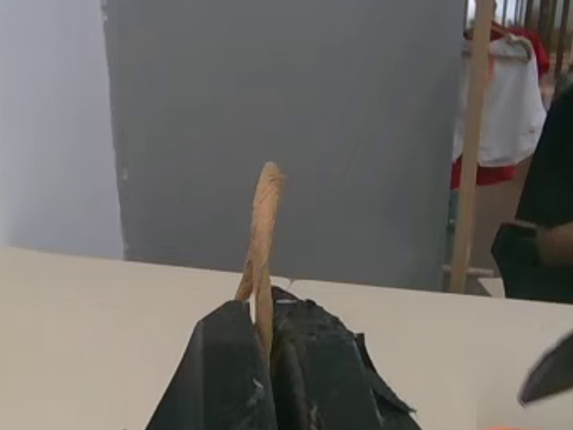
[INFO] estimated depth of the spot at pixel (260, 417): 2.5 in
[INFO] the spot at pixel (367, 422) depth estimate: 2.6 in
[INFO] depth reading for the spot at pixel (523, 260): 39.1 in
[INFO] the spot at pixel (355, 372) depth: 2.8 in
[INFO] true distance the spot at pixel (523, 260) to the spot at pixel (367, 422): 38.9 in
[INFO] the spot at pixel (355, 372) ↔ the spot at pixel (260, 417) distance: 0.5 in
